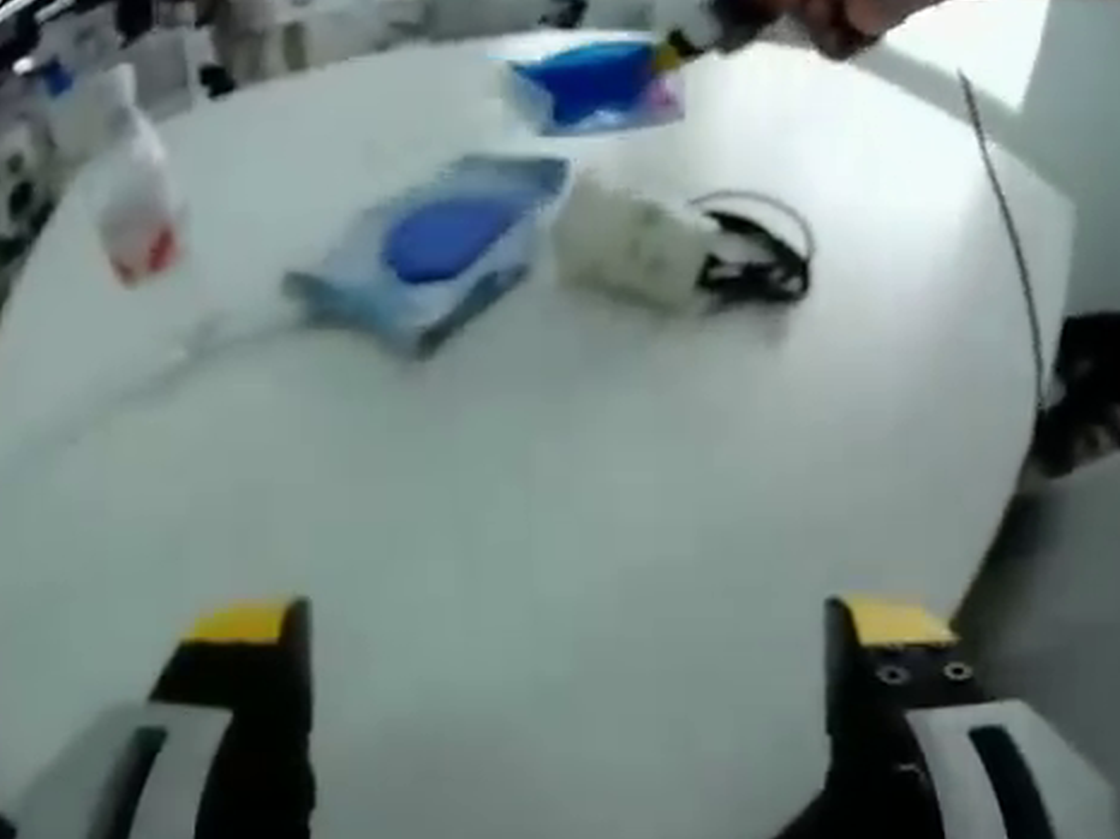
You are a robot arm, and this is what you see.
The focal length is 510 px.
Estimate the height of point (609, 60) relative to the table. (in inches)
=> 4.3 in.
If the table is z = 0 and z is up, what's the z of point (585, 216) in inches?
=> 1.9 in.
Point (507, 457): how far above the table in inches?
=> 0.0 in.
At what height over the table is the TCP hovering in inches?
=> 2.3 in.
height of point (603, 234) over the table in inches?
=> 1.6 in.
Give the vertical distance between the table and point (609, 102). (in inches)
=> 3.1 in.
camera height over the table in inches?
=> 7.2 in.
